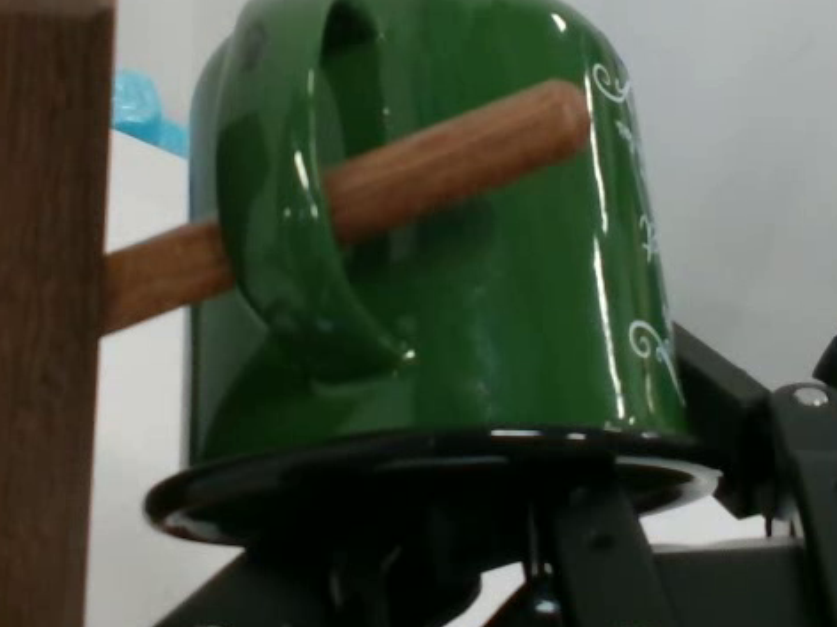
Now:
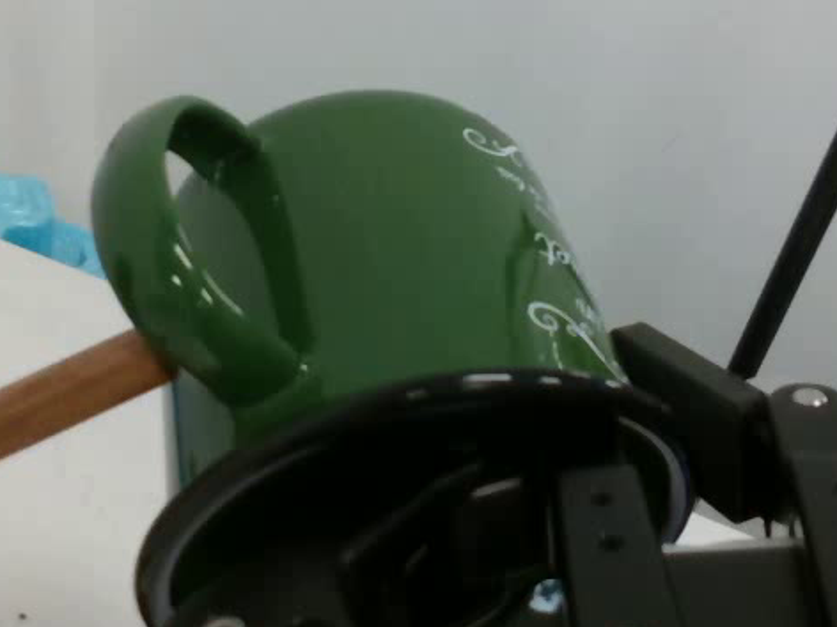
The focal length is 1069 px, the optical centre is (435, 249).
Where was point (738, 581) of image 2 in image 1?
on the gripper
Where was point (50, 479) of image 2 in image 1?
[168, 371]
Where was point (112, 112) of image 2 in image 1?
[209, 18]
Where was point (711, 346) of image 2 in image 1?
[829, 273]
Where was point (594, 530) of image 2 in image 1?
on the gripper
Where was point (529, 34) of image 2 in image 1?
out of view
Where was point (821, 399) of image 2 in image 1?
on the gripper
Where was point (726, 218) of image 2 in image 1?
out of view
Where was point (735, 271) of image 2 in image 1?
out of view
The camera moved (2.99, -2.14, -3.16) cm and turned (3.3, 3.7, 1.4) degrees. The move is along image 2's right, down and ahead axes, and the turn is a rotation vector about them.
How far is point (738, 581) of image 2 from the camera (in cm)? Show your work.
In image 1: it moves with the camera, so can't triangulate
Depth by eye ≈ 11.0 cm
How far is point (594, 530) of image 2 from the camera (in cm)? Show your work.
In image 1: it moves with the camera, so can't triangulate
Depth by eye ≈ 11.1 cm
